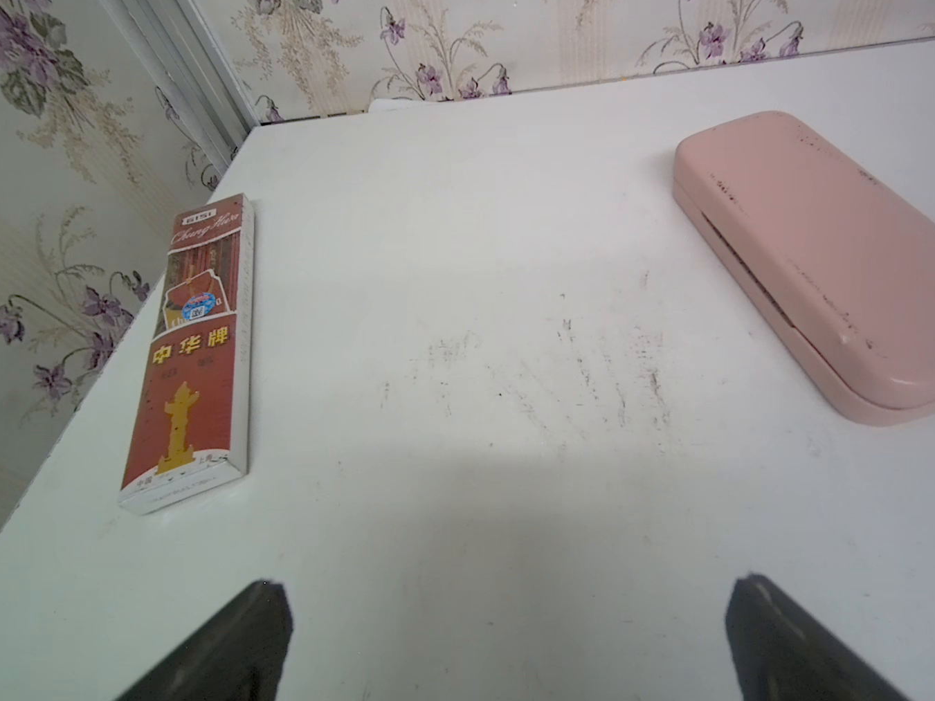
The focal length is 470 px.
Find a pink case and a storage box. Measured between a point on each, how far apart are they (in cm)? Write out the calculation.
Pink case: at (907, 328), depth: about 17.1 cm
Storage box: at (187, 443), depth: about 20.5 cm
Offset across the image: about 29.1 cm
Depth offset = 20.5 - 17.1 = 3.4 cm
Distance = sqrt(offset across the image^2 + depth offset^2) = sqrt(29.1^2 + 3.4^2) = 29.3 cm
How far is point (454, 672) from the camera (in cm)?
15.5
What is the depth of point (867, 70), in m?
0.317
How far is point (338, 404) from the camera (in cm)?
22.4
